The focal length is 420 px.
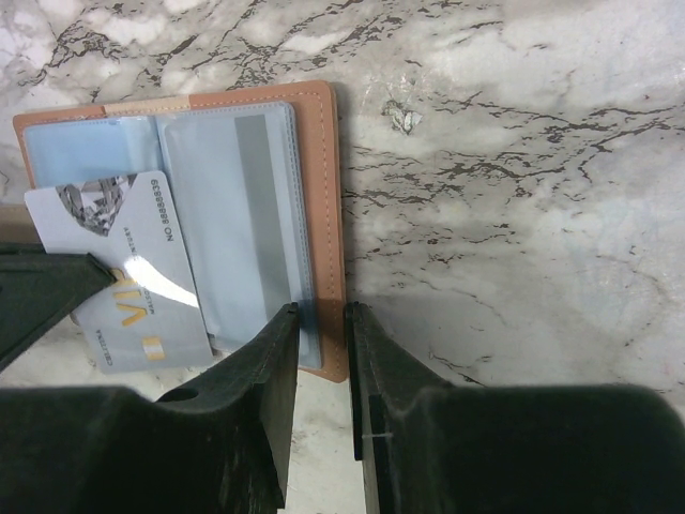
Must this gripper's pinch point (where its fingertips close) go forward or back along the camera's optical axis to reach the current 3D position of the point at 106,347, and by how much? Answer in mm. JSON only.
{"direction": "forward", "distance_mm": 40}

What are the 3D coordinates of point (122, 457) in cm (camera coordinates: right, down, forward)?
(-2.1, 1.9, 4.0)

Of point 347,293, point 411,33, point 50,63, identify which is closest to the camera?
point 411,33

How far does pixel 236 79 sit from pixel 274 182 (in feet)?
0.131

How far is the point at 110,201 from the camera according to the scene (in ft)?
0.521

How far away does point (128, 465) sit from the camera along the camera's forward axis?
0.041 meters

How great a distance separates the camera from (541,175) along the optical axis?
11.5cm

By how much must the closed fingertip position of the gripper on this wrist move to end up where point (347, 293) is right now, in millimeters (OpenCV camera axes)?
(6, -7, 2)

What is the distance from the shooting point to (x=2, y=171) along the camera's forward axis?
21.0 centimetres

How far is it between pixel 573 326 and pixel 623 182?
1.70 inches

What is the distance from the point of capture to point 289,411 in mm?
118

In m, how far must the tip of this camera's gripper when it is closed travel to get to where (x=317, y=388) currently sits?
0.039

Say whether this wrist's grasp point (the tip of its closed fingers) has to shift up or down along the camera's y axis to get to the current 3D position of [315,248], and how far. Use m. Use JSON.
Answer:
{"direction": "up", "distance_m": 0.023}

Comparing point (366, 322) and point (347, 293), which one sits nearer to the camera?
point (366, 322)

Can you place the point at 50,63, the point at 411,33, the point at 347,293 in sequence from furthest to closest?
the point at 50,63 → the point at 347,293 → the point at 411,33

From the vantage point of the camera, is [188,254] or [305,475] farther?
[305,475]

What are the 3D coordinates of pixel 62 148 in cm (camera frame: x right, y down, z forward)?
(-11.7, -4.6, 17.1)

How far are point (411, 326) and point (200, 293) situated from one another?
0.085 metres

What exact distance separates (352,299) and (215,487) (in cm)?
9.5

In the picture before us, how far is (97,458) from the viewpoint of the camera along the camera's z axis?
0.036m

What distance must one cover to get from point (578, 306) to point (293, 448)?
0.434ft

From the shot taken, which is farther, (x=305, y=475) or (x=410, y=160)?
(x=305, y=475)

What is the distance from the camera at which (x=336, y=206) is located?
0.445ft

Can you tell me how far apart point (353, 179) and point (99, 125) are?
105 mm

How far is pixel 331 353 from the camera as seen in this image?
0.153 metres

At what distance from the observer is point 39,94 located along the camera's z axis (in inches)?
7.24

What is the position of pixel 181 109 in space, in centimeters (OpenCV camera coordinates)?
(-5.9, -5.4, 15.0)
